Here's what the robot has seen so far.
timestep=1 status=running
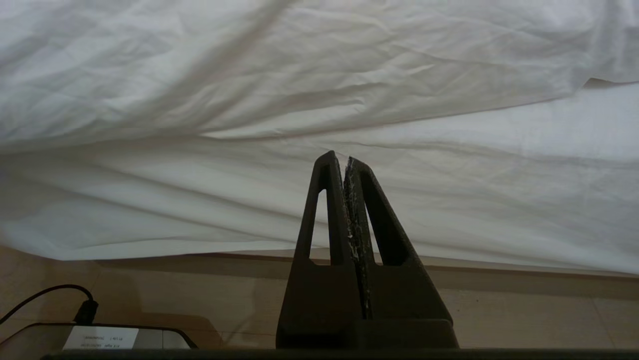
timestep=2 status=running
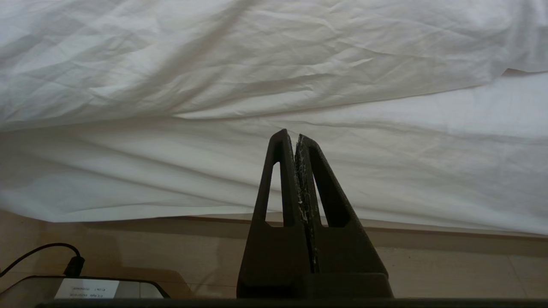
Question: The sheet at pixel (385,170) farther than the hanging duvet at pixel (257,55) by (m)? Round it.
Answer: 0.09 m

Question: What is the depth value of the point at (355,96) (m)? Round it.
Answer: 0.32 m

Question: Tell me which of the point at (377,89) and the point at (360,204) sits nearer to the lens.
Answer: The point at (377,89)

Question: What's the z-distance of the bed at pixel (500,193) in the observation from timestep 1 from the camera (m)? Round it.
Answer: 0.38 m

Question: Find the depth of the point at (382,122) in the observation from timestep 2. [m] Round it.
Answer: 0.34 m

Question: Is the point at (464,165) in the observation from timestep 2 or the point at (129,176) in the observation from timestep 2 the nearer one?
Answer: The point at (464,165) in the observation from timestep 2

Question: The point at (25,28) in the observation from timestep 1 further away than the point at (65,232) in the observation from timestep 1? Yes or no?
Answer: No

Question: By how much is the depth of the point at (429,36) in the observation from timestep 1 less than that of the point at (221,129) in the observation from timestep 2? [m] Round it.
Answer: 0.06 m

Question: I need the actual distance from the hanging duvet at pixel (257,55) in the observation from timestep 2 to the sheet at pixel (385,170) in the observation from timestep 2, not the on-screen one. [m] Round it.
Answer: 0.24 m

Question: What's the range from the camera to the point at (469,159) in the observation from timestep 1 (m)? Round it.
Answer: 0.35 m

